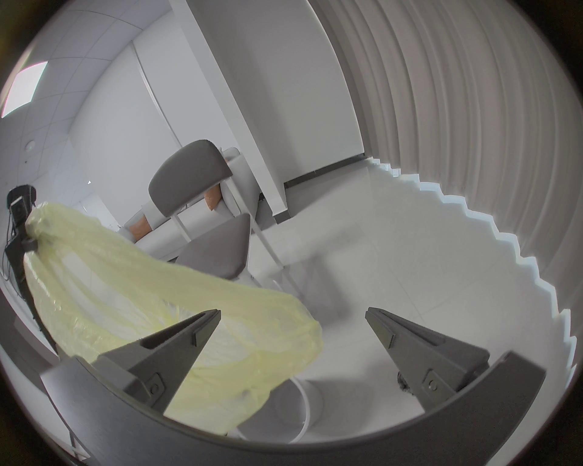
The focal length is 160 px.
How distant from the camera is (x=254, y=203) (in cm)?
150.4

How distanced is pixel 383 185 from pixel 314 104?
114.1cm

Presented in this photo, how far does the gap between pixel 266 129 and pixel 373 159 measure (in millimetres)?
1280

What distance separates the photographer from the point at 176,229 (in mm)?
1264

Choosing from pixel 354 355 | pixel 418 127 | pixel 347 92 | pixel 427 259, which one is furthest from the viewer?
pixel 347 92

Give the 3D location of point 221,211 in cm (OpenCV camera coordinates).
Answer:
(-55.4, -16.9, 118.0)

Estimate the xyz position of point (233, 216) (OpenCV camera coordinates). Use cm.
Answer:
(-46.9, -13.6, 123.0)

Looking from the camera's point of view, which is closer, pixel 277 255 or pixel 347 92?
pixel 277 255

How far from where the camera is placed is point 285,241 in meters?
1.144

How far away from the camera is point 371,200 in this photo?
44.25 inches

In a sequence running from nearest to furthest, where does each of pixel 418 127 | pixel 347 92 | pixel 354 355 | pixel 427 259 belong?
pixel 354 355
pixel 427 259
pixel 418 127
pixel 347 92

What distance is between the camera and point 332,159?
5.852 feet

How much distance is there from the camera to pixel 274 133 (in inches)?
61.18

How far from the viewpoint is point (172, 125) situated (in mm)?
1336

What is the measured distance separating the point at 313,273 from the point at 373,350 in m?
0.471

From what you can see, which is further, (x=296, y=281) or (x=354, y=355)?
(x=296, y=281)

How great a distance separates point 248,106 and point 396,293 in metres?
1.991

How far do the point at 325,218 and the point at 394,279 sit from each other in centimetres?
67.2

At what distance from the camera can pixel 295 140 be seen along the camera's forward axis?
162.2 cm

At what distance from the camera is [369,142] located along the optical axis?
1.544m

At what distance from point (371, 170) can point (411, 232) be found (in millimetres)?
1030

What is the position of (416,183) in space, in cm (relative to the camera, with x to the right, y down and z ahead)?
(104.1, -41.6, 105.8)
